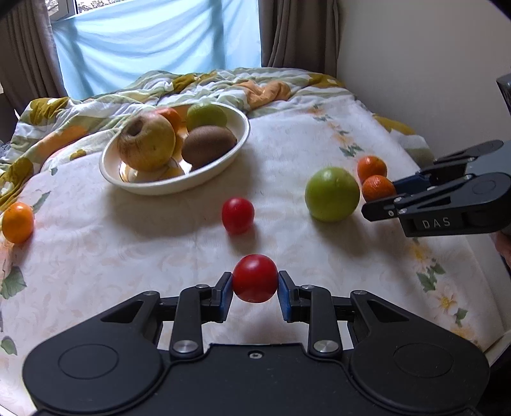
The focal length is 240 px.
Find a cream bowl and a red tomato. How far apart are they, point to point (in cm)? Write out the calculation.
Cream bowl: at (224, 162), depth ~ 23.2 cm
Red tomato: at (255, 278), depth ~ 13.5 cm
Gap in the image plane ~ 9.8 cm
Depth gap = 23.2 - 13.5 = 9.7 cm
Straight-line distance = sqrt(gap in the image plane**2 + depth gap**2) = sqrt(9.8**2 + 9.7**2) = 13.8 cm
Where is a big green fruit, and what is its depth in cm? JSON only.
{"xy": [332, 194], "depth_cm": 19.2}
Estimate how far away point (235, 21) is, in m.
1.025
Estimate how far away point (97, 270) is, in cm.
18.8
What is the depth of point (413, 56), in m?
0.552
